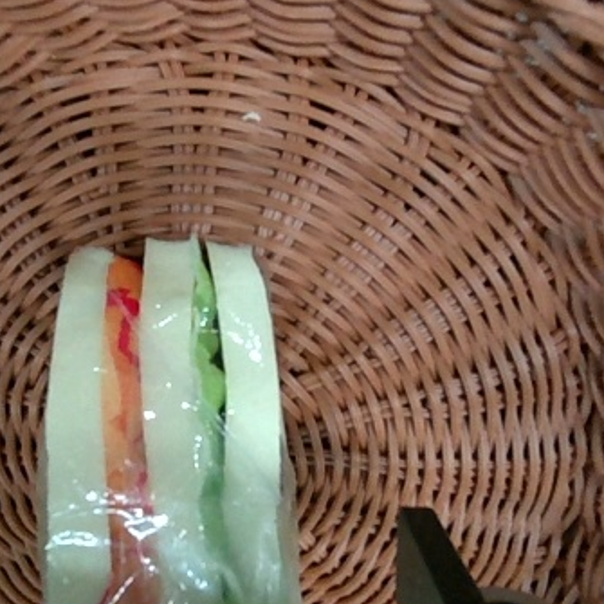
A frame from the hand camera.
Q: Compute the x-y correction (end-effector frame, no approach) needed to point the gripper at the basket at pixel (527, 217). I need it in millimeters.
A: I'd say 85mm to the right and 68mm up.
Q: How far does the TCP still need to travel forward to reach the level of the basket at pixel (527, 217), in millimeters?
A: 30mm along the approach axis.
